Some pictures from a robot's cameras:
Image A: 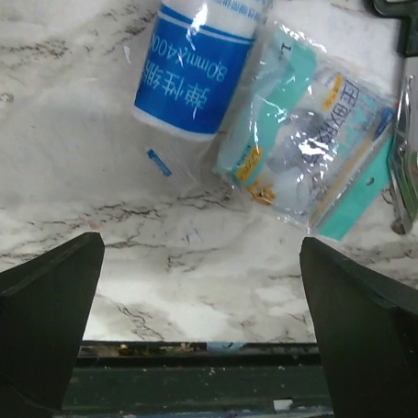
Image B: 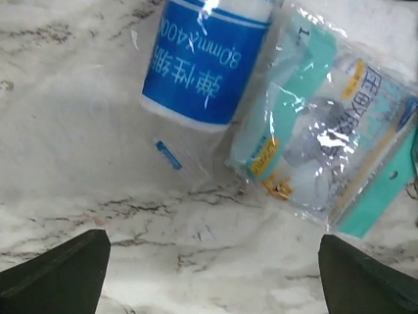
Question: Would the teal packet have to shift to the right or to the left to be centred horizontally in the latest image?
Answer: Left.

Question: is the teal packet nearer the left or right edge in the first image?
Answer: Right.

